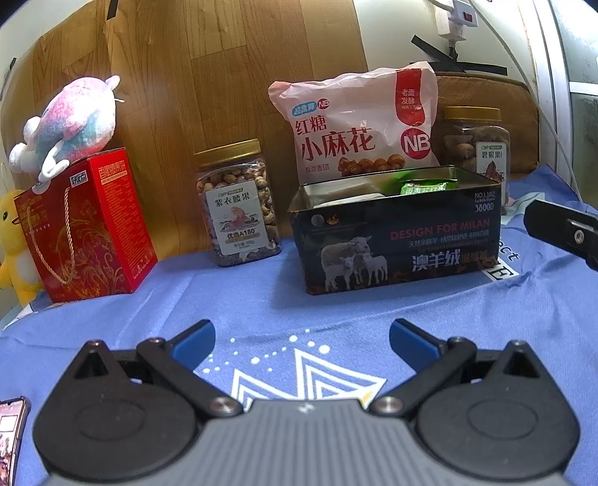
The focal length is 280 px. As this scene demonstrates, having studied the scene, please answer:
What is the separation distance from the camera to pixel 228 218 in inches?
13.25

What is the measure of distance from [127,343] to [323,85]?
38.6cm

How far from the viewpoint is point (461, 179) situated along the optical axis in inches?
11.39

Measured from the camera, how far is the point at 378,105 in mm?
321

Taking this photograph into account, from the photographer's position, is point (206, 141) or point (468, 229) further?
point (206, 141)

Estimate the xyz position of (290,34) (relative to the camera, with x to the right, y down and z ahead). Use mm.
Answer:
(-24, -329, 314)

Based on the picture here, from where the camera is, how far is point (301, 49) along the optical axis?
0.33 metres

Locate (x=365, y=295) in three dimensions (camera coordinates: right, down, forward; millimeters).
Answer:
(55, 35, 250)

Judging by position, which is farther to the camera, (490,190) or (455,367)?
(490,190)

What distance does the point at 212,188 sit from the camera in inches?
12.65

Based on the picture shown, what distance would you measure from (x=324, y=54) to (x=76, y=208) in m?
0.42

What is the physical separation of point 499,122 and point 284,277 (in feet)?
1.24

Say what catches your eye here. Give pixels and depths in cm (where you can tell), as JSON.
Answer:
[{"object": "phone", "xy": [11, 434]}, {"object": "blue cloth", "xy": [262, 299], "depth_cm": 27.1}]

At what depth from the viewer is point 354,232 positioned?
0.23 metres

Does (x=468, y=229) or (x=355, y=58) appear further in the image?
(x=355, y=58)

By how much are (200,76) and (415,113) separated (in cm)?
31.8

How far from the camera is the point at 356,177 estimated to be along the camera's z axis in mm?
336

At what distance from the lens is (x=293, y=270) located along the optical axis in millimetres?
321
